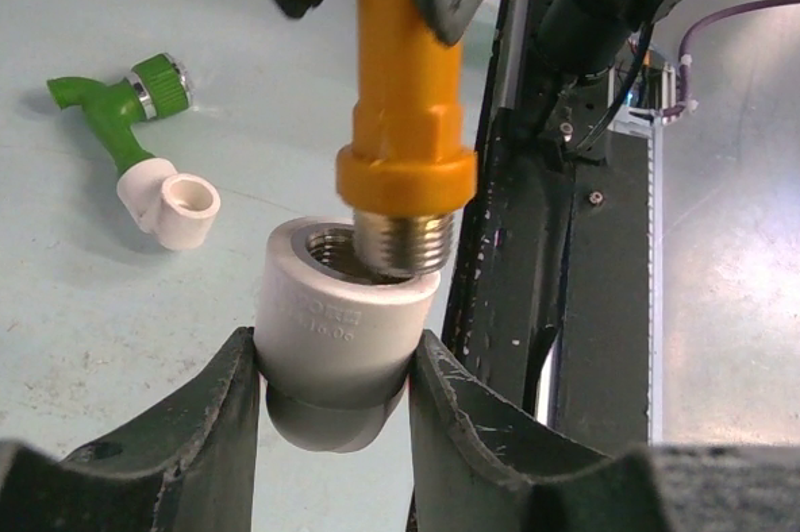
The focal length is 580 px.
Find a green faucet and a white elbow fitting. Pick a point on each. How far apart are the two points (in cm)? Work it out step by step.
Green faucet: at (152, 96), depth ≈ 37.3 cm
White elbow fitting: at (342, 315), depth ≈ 11.1 cm
Gap across the image ≈ 17.4 cm
Depth gap = 37.3 − 11.1 = 26.2 cm
Distance = √(gap across the image² + depth gap²) = √(17.4² + 26.2²) = 31.5 cm
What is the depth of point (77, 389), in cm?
31.9
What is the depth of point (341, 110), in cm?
42.4
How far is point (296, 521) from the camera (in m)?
0.307
